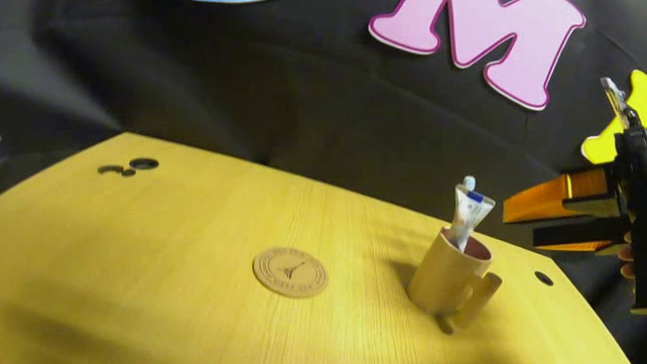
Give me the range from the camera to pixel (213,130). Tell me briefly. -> Somewhere near 60.1 centimetres.
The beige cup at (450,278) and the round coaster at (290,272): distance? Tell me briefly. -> Approximately 18.7 centimetres.
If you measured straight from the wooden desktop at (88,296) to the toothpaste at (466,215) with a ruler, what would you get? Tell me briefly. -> Looks like 40.6 centimetres.
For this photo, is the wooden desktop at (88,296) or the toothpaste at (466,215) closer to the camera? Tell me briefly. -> The wooden desktop is nearer the lens.
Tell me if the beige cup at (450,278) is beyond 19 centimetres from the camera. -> yes
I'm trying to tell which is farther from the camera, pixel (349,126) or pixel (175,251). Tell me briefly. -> I'd go with pixel (349,126).
